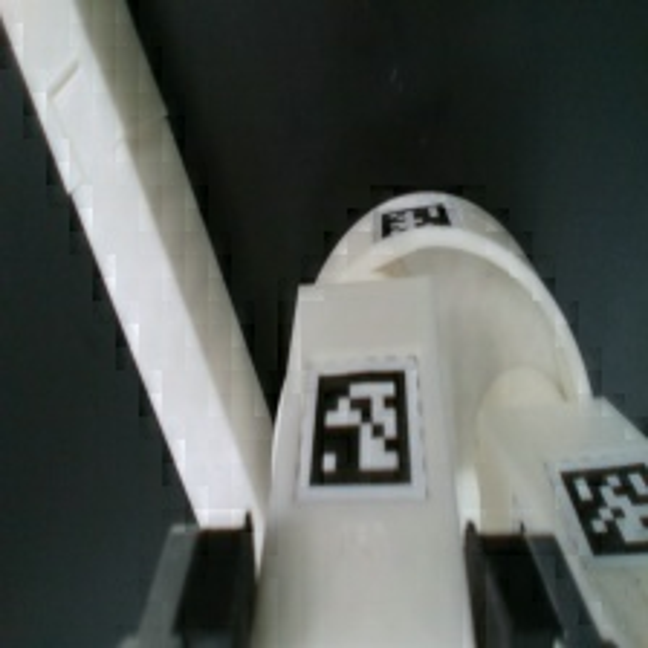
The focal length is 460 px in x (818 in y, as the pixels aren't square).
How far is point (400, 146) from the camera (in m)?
0.158
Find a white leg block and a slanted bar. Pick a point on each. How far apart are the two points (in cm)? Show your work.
White leg block: at (363, 435), depth ≈ 8.7 cm
Slanted bar: at (131, 261), depth ≈ 14.2 cm
Gap in the image plane ≈ 7.1 cm
Depth gap = 14.2 − 8.7 = 5.5 cm
Total distance = √(gap in the image plane² + depth gap²) = √(7.1² + 5.5²) = 9.0 cm
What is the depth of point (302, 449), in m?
0.087
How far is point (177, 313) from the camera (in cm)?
14.4
